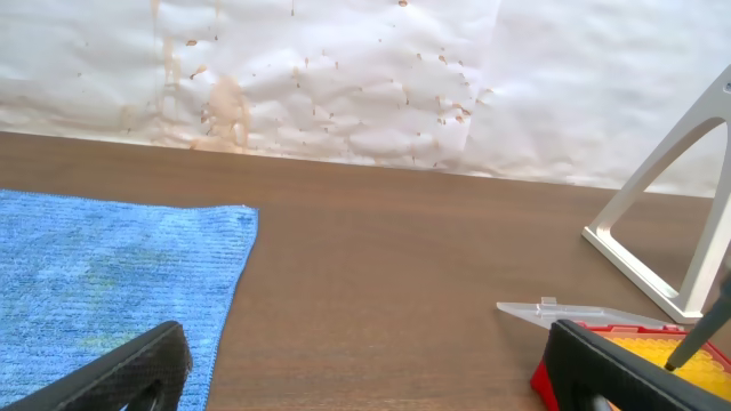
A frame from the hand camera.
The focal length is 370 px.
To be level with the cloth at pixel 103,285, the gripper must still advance 0.166 m.
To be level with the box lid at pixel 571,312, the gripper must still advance 0.226 m.
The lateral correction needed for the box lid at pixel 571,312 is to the right.
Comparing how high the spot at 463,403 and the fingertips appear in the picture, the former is lower.
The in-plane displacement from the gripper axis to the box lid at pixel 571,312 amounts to 0.201 m right and 0.186 m down.
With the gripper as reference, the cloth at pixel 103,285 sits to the left.
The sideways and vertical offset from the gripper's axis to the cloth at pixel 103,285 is 0.229 m left and 0.127 m down.
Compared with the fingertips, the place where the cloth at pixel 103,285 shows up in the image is higher.
